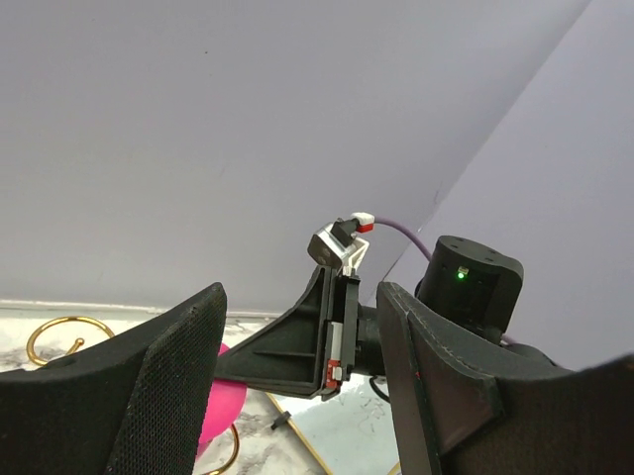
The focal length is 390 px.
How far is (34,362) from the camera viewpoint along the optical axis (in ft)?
1.875

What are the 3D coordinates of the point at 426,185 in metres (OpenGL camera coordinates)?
(0.243, 0.131, -0.890)

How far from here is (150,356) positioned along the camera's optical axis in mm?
81

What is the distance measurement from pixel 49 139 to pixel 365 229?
17.74 inches

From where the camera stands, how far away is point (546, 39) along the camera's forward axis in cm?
75.2

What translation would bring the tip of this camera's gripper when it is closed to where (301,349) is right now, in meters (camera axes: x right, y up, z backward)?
(-0.007, -0.064, -0.149)

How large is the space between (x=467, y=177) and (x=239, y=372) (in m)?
0.772

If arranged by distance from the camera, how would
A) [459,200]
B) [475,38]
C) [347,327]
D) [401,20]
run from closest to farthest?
[347,327] → [401,20] → [475,38] → [459,200]

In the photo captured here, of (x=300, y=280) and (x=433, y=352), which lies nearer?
(x=433, y=352)

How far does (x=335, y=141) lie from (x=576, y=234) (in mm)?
470

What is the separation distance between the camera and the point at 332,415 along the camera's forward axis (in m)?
0.698

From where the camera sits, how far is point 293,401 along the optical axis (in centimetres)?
70.6

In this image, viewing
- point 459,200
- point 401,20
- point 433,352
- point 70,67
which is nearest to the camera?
point 433,352

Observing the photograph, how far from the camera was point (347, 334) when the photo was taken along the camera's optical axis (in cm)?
28.8

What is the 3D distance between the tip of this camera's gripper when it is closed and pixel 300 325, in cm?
16.5

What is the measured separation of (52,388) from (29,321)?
0.734 metres

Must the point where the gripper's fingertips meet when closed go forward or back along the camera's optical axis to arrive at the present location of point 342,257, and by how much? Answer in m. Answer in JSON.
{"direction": "forward", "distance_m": 0.206}

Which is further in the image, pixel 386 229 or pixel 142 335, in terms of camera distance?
pixel 386 229

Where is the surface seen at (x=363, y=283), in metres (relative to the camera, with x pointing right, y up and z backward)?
(0.114, -0.109, -1.045)

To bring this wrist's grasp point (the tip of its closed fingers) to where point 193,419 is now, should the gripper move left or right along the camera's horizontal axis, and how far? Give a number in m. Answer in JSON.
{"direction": "left", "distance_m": 0.029}

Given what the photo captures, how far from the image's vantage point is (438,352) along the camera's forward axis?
81mm

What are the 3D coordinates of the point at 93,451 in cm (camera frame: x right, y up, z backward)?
(-3.8, -3.5, -6.4)

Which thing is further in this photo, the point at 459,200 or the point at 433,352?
the point at 459,200

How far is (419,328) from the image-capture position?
0.317ft

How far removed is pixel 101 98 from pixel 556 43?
32.70 inches

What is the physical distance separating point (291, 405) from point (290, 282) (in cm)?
29.3

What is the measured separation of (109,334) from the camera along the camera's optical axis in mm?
670
